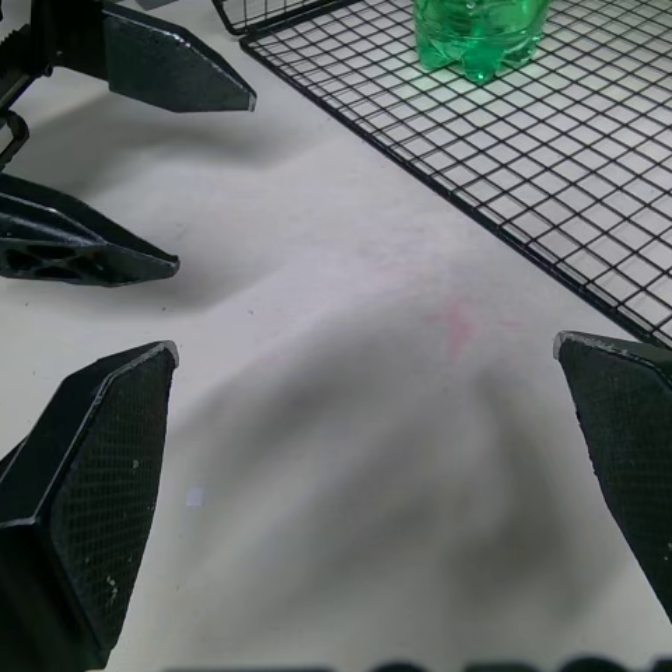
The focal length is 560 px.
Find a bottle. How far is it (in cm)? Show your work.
Position in the image: (486, 35)
Opposite edges: (417, 42), (538, 42)
Apparent size = 538 - 417 = 121 px
Real size ≈ 5.5 cm
Depth = focal length · real size / apparent size = 560 · 5.5 / 121 = 25.5 cm
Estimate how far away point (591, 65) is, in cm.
26.7
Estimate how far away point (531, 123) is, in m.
0.239
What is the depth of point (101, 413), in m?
0.070
